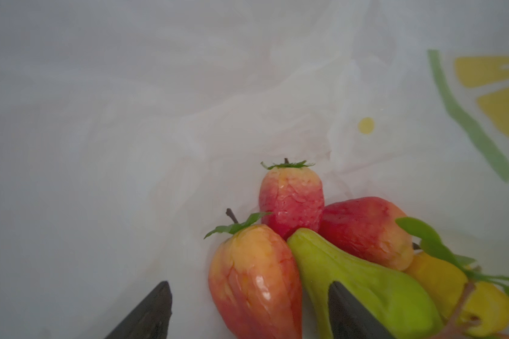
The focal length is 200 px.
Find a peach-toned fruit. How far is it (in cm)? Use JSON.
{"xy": [253, 282], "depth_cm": 11.8}
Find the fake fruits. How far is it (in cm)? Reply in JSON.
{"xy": [363, 229], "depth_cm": 15.6}
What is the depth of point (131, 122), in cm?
24.9
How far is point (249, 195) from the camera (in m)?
0.203
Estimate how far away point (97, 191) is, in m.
0.184
